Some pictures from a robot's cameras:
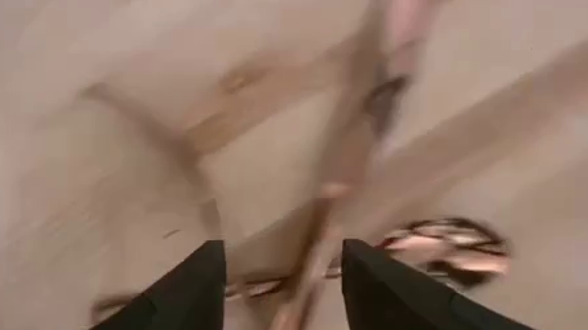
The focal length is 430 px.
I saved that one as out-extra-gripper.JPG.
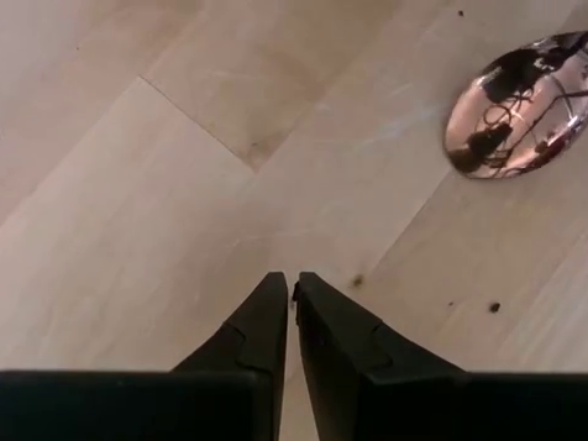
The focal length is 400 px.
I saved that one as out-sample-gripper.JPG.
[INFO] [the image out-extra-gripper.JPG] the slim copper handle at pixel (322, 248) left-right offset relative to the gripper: Right by 2.3 cm
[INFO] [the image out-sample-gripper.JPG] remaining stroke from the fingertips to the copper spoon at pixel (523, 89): 3.2 cm
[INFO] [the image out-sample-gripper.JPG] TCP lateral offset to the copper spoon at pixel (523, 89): Right by 7.1 cm
